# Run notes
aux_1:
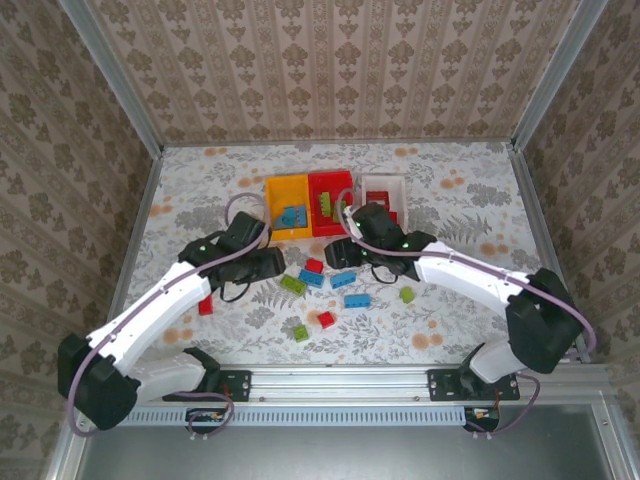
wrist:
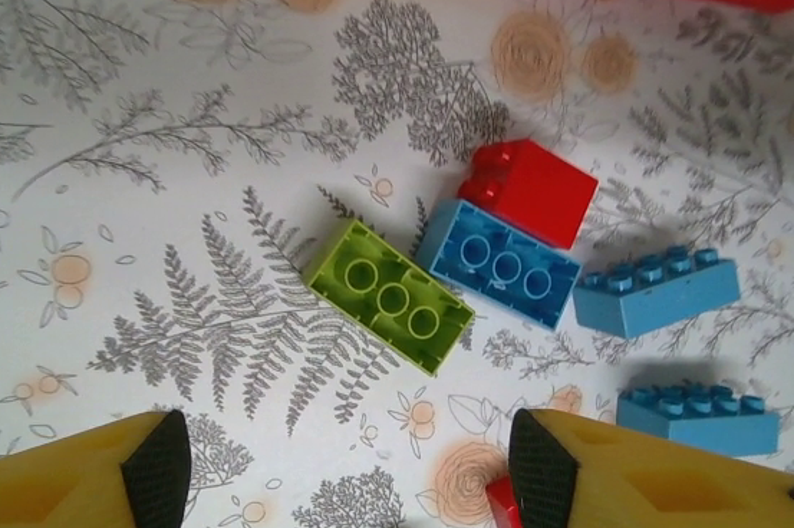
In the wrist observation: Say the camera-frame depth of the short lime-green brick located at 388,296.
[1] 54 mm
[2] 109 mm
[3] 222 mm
3
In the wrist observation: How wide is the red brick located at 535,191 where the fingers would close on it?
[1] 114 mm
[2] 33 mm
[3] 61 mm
2
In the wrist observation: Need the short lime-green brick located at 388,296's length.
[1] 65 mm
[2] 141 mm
1
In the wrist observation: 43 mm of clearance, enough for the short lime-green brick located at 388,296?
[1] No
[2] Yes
2
